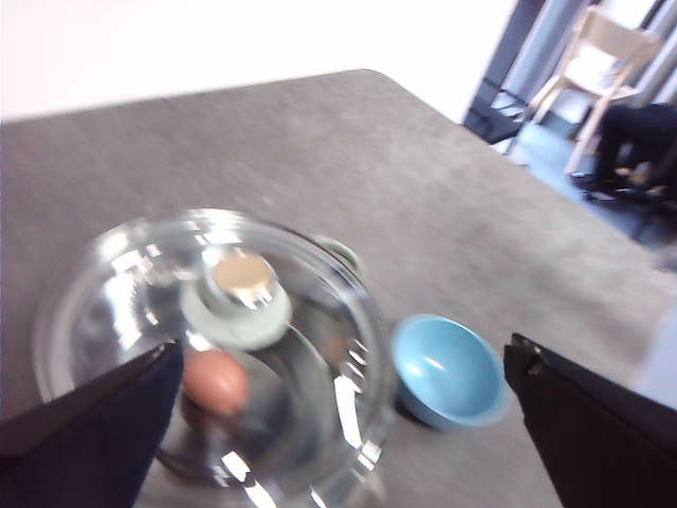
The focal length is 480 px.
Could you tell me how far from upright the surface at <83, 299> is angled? Approx. 46 deg
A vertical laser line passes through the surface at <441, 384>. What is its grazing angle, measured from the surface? Approx. 69 deg
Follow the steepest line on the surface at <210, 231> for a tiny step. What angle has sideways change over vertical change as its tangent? Approx. 47 deg
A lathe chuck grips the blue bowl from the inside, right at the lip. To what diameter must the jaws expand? Approx. 0.11 meters
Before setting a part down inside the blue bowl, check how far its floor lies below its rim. Approx. 0.05 meters
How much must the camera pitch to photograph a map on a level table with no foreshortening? Approx. 48 deg
